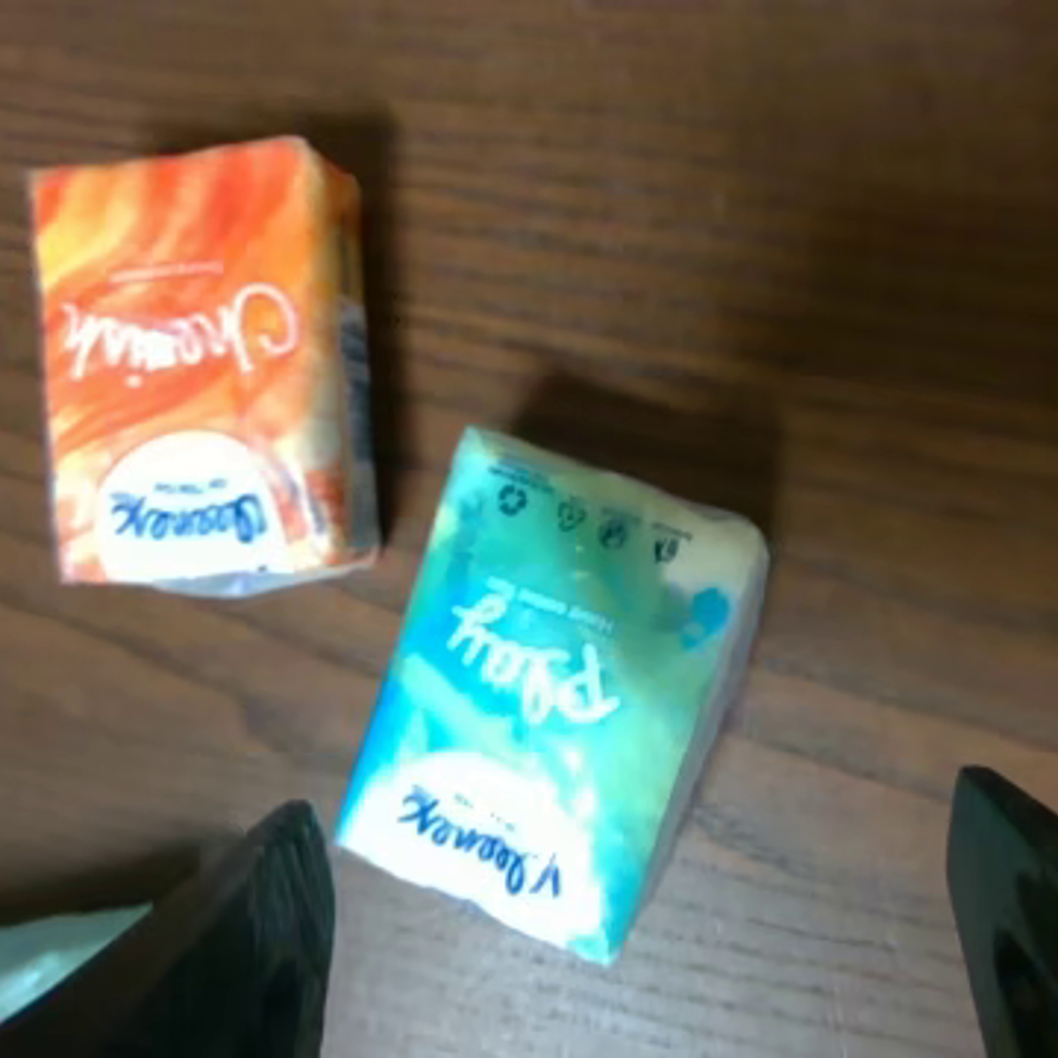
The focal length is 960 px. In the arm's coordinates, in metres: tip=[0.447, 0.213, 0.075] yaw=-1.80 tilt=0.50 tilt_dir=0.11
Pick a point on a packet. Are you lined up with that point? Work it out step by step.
Packet: pixel (568, 665)
Where the gripper would land: (671, 769)
Offset right in the picture ≈ -0.016 m
Offset up in the picture ≈ 0.016 m
Picture right, in the arm's axes = (cos(yaw), sin(yaw)) = (cos(-1.80), sin(-1.80)) = (-0.227, -0.974)
Picture up, in the arm's axes = (-sin(yaw), cos(yaw)) = (0.974, -0.227)
Move = offset right * picture right + offset up * picture up = -0.016 * (-0.227, -0.974) + 0.016 * (0.974, -0.227) = (0.019, 0.012) m
Goal = tip + move = (0.447, 0.213) + (0.019, 0.012) = (0.466, 0.225) m
Length of the move = sqrt(0.019^2 + 0.012^2) = 0.022 m
Lined up (within 0.02 m)? 0.022 >= 0.02, so no
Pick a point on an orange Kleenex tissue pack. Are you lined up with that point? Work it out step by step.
Orange Kleenex tissue pack: pixel (195, 245)
Where the gripper would land: (671, 769)
Offset right in the picture ≈ -0.080 m
Offset up in the picture ≈ 0.083 m
Picture right, in the arm's axes = (cos(yaw), sin(yaw)) = (cos(-1.80), sin(-1.80)) = (-0.227, -0.974)
Picture up, in the arm's axes = (-sin(yaw), cos(yaw)) = (0.974, -0.227)
Move = offset right * picture right + offset up * picture up = -0.080 * (-0.227, -0.974) + 0.083 * (0.974, -0.227) = (0.099, 0.059) m
Goal = tip + move = (0.447, 0.213) + (0.099, 0.059) = (0.546, 0.272) m
Length of the move = sqrt(0.099^2 + 0.059^2) = 0.115 m
Lined up (within 0.02 m)? 0.115 >= 0.02, so no
